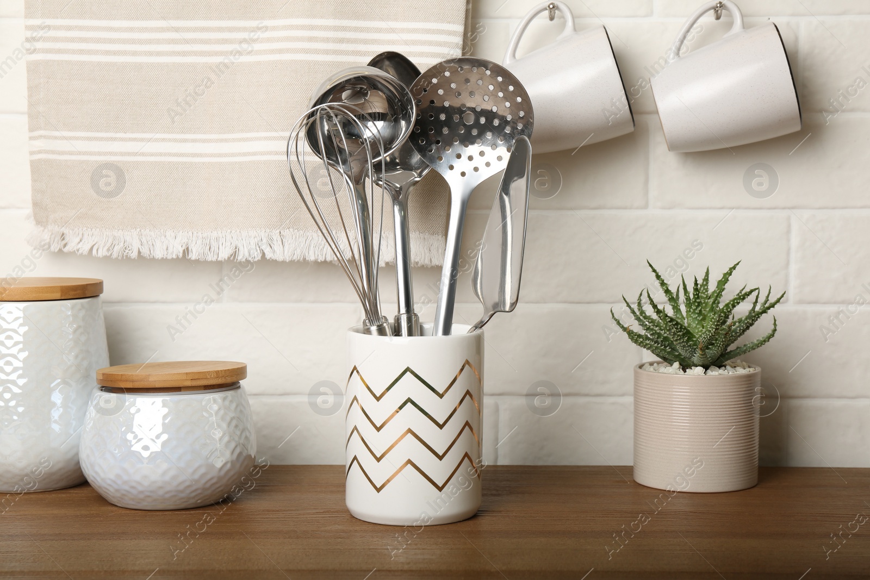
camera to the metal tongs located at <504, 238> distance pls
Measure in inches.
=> Roughly 32.6 in.
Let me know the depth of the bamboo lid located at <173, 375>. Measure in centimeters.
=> Roughly 82.4 cm.
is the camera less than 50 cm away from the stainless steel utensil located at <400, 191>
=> No.
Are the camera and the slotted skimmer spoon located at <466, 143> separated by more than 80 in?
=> No.
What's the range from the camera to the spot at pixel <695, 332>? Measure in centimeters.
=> Roughly 87.4 cm.
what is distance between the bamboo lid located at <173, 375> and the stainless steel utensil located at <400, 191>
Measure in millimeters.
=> Roughly 244 mm.
